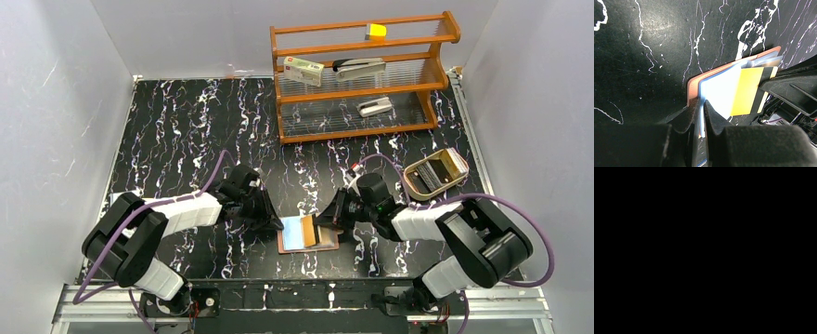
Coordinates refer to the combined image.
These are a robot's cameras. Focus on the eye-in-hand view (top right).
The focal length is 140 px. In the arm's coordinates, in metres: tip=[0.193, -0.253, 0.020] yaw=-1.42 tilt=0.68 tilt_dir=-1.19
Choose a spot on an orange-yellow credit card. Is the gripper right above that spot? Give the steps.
Orange-yellow credit card: pixel (747, 90)
Spot straight below the gripper: (697, 98)
Error right in the picture ≈ 0.067 m
Error up in the picture ≈ -0.015 m (measured parallel to the ground, though from here the point appears above the landing spot)
Picture right, in the arm's axes = (cos(yaw), sin(yaw)) = (cos(-1.42), sin(-1.42)) = (0.150, -0.989)
Picture up, in the arm's axes = (-sin(yaw), cos(yaw)) = (0.989, 0.150)
Move = error right × picture right + error up × picture up = 0.067 × (0.150, -0.989) + (-0.015) × (0.989, 0.150) = (-0.005, -0.069) m
Goal = tip + move = (0.193, -0.253) + (-0.005, -0.069) = (0.188, -0.322) m
Distance to move = √((-0.005)² + (-0.069)²) = 0.069 m
Lined up (within 0.02 m)? 0.069 ≥ 0.02, so no
